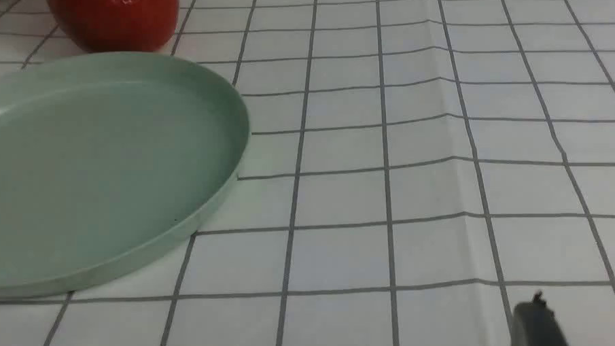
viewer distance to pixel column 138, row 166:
34.0 cm
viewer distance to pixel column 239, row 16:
47.7 cm
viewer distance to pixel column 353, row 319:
25.2 cm
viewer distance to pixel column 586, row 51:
38.5 cm
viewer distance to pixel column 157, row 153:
34.7 cm
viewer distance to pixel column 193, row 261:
29.0 cm
